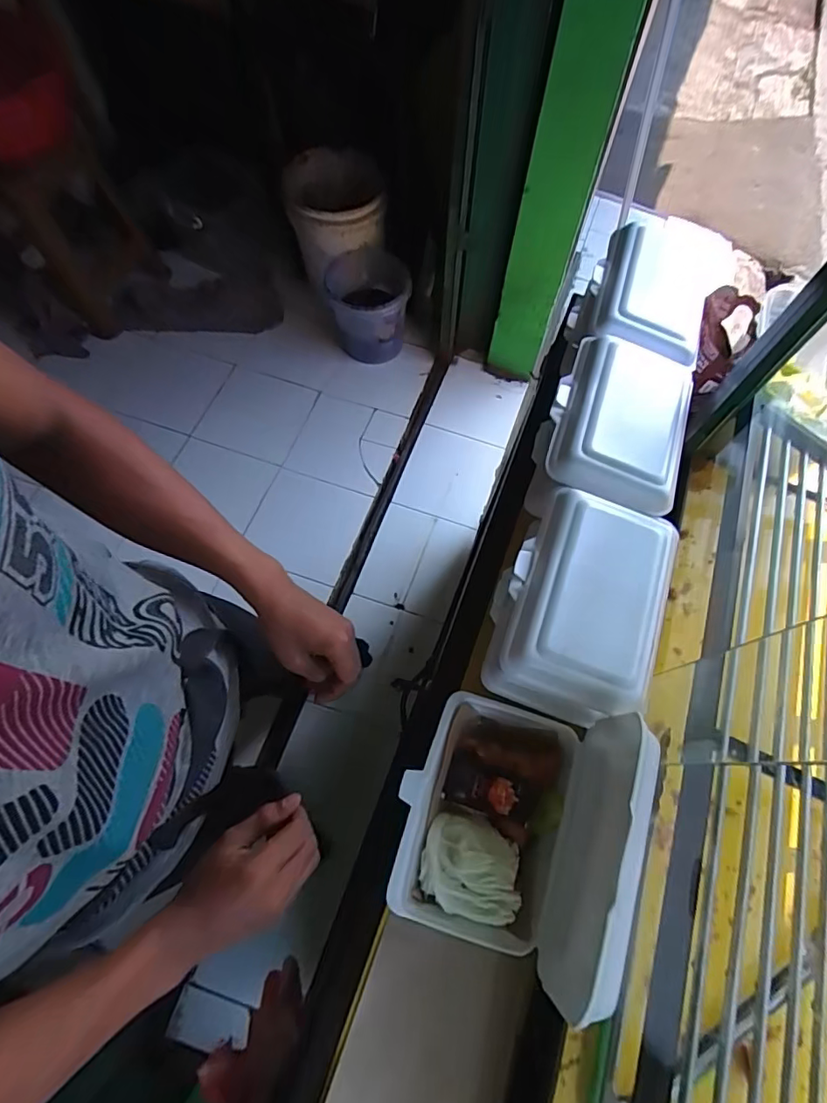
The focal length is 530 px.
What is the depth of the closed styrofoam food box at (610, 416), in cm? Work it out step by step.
Edges: (649, 350), (604, 499)
True size ≈ 15.7 cm
Apparent size = √((649 − 604)² + (499 − 350)²) = 156 px
Distance = focal length × true size / apparent size = 530 × 15.7 / 156 = 53.3 cm
